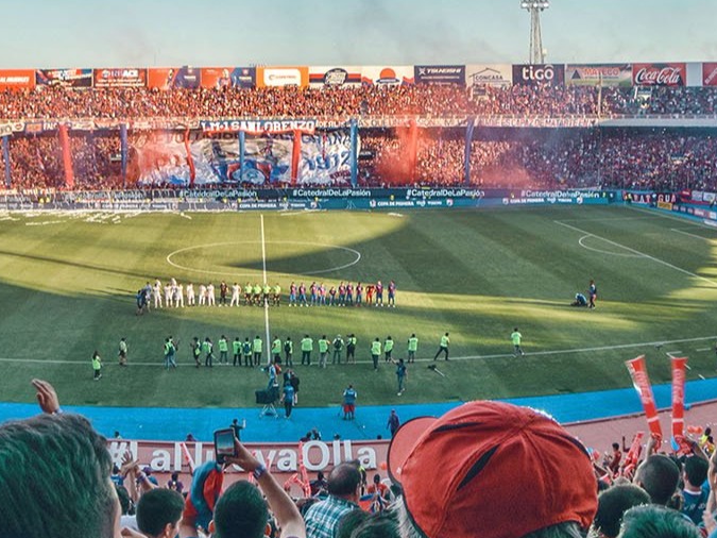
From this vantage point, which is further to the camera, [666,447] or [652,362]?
[652,362]

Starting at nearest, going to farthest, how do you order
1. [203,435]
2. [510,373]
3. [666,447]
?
1. [666,447]
2. [203,435]
3. [510,373]

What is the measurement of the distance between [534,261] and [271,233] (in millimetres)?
15483

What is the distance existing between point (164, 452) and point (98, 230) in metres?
37.8

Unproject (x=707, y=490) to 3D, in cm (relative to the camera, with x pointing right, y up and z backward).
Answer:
(338, -217, -1131)

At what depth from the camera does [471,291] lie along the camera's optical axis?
4275cm

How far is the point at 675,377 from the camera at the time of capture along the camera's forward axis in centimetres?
1614

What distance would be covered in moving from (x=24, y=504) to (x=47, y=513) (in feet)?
0.20

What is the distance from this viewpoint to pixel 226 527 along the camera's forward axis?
206 inches

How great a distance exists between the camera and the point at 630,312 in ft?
128

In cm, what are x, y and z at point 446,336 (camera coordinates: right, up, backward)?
(252, -199, -3333)

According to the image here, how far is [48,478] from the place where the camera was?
280cm

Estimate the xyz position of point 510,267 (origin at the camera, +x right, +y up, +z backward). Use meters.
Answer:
(6.28, 0.03, -48.23)

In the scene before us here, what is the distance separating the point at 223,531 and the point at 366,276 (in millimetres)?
40669

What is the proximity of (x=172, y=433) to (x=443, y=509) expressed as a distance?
2442 cm

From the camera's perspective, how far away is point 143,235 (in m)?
58.2

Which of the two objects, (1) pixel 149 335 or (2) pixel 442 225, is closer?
(1) pixel 149 335

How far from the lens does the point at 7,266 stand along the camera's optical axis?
155ft

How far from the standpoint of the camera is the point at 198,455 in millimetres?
24065

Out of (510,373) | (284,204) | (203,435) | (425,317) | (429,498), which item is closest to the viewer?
(429,498)

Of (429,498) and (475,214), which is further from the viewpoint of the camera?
(475,214)

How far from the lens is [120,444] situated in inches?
925

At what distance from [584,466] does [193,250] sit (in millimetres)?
50564
